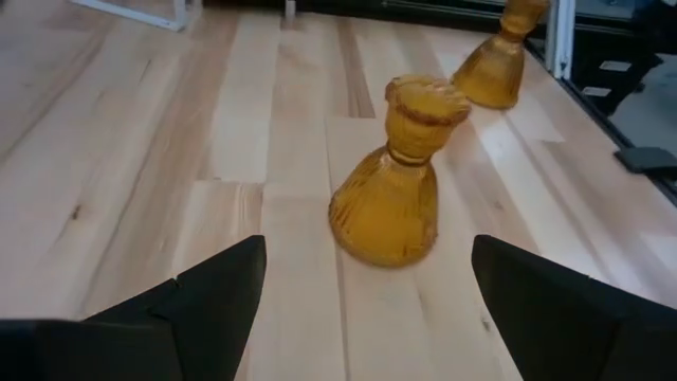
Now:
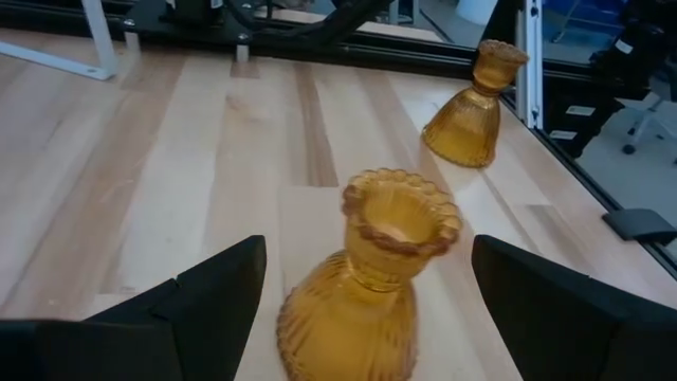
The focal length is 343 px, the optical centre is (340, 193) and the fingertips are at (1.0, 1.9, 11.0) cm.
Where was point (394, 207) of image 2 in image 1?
[423, 101]
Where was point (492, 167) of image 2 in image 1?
[514, 110]
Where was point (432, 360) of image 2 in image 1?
[448, 243]
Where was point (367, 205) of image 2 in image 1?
[403, 97]
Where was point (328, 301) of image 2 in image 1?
[369, 183]
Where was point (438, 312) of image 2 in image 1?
[456, 212]
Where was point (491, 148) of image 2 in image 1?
[514, 92]
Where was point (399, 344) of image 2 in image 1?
[422, 216]
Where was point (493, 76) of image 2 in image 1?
[518, 22]
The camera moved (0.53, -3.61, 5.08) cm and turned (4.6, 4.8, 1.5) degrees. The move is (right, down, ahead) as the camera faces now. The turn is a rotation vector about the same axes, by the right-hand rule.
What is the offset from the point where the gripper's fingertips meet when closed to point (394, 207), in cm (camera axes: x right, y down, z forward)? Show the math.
Same point in image 1: (423, 101)
Lens distortion: small
Corrected for the turn = (423, 101) rotated by (-4.6, -4.8, -1.5) degrees = (390, 130)
Parallax in y = 130 − 207 = -77 px
Pixels from centre = 130 − 193 = -63 px
Depth = (focal length × move down − pixels from centre × move ahead) / parallax = (343 × (-3.61) − (-63) × 5.08) / (-77) = (-1238.23 − (-320.04)) / (-77) = -918.19 / (-77) = 11.9 cm
Right of the camera = (x − centre x) × depth / focal length = (394 − 340) × 11.9 / 343 = 1.9 cm
Down from the camera = (y − centre y) × depth / focal length = (207 − 193) × 11.9 / 343 = 0.5 cm
Offset = (right, down, depth) − fingertips = (1.9, 0.5, 11.9) − (1.0, 1.9, 11.0) = (0.9, -1.4, 0.9) cm
Would the fingertips close on that exact spot? maybe
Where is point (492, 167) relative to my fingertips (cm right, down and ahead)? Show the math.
Same point in image 1: (514, 110)
Lens distortion: small
Corrected for the turn = (514, 110) rotated by (-4.6, -4.8, -1.5) degrees = (475, 137)
Parallax in y = 137 − 167 = -30 px
Pixels from centre = 137 − 193 = -56 px
Depth = (focal length × move down − pixels from centre × move ahead) / parallax = (343 × (-3.61) − (-56) × 5.08) / (-30) = (-1238.23 − (-284.48)) / (-30) = -953.75 / (-30) = 31.8 cm
Right of the camera = (x − centre x) × depth / focal length = (492 − 340) × 31.8 / 343 = 14.1 cm
Down from the camera = (y − centre y) × depth / focal length = (167 − 193) × 31.8 / 343 = -2.4 cm
Offset = (right, down, depth) − fingertips = (14.1, -2.4, 31.8) − (1.0, 1.9, 11.0) = (13.1, -4.3, 20.8) cm
Would the fingertips close on that exact spot? no
